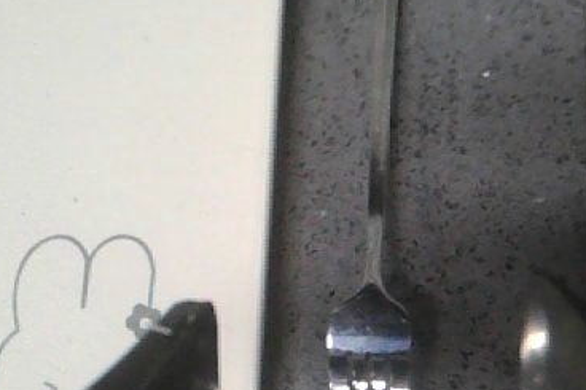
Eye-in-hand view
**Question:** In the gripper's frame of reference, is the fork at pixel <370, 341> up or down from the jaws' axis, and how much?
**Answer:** down by 2.6 inches

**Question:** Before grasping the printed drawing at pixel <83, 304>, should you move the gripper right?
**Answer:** no

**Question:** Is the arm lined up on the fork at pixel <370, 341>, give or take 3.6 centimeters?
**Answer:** no

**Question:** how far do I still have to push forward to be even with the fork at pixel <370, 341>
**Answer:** 3.8 inches

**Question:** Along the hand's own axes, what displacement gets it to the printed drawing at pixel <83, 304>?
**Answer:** left by 3.7 inches / down by 2.7 inches / forward by 4.7 inches

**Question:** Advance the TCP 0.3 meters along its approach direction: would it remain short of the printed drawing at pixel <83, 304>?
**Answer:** no

